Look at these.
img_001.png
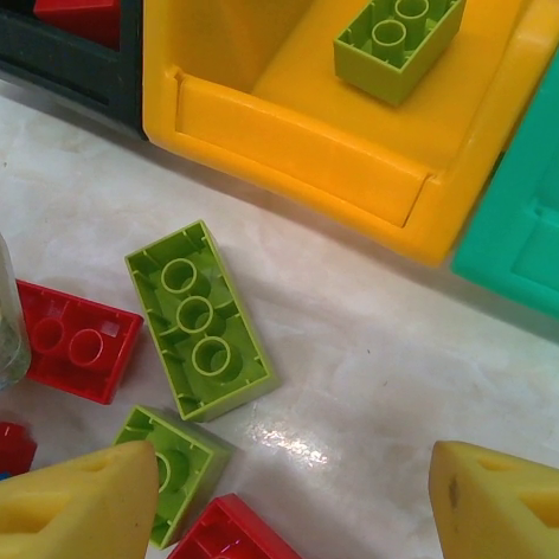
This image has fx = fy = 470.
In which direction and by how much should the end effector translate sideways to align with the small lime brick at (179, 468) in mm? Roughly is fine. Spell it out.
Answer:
Thirty-six millimetres to the left
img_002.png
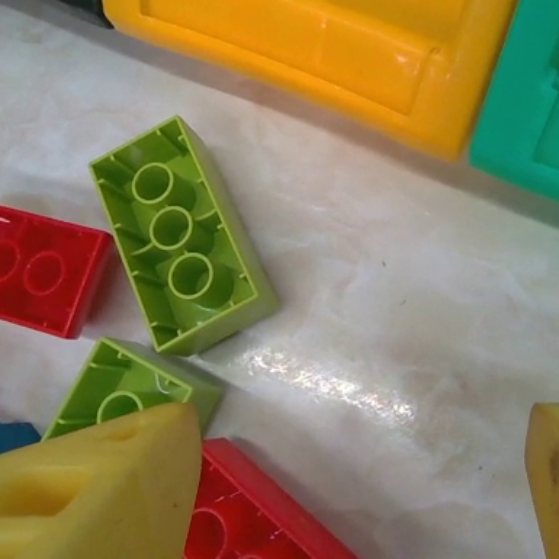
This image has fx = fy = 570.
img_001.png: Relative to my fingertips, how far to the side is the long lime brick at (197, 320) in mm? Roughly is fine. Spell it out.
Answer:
Thirty-four millimetres to the left
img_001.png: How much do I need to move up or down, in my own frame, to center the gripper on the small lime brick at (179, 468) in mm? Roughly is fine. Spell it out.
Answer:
Forty-one millimetres down
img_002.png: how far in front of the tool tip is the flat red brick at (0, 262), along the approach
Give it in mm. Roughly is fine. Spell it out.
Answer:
Eighty millimetres
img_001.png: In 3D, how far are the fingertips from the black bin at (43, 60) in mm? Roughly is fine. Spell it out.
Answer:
One hundred eighty-nine millimetres
